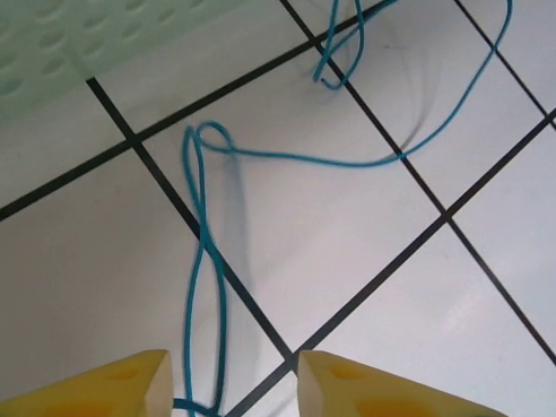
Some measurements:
* **pale green basket position in the image:** 5,36
